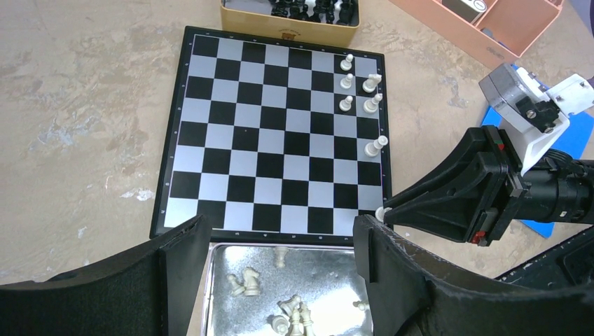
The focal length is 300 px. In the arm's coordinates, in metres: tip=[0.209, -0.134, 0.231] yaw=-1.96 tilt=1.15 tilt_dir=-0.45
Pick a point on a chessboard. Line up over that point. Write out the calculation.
Chessboard: at (269, 169)
Where the gripper would land: (265, 248)
Error right in the image ≈ 0.000 m
Error up in the image ≈ 0.092 m
Image right, in the arm's axes = (cos(yaw), sin(yaw)) = (cos(-1.96), sin(-1.96)) = (-0.379, -0.925)
Image up, in the arm's axes = (-sin(yaw), cos(yaw)) = (0.925, -0.379)
Move = error right × image right + error up × image up = 0.000 × (-0.379, -0.925) + 0.092 × (0.925, -0.379) = (0.085, -0.035) m
Goal = tip + move = (0.209, -0.134) + (0.085, -0.035) = (0.294, -0.169) m
Length of the move = √(0.085² + (-0.035)²) = 0.092 m
Lined up to begin with (within 0.02 m)? 0.092 ≥ 0.02, so no
